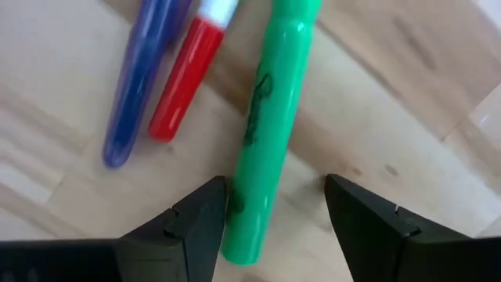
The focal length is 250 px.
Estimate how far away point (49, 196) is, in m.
0.105
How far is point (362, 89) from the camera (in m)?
0.103
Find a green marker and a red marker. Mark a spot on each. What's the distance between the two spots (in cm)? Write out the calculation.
Green marker: pixel (287, 37), depth ≈ 8.3 cm
Red marker: pixel (207, 27), depth ≈ 8.5 cm
Offset across the image ≈ 2.7 cm
Depth offset = 8.5 − 8.3 = 0.2 cm
Total distance = √(offset across the image² + depth offset²) = √(2.7² + 0.2²) = 2.7 cm
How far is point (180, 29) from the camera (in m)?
0.092
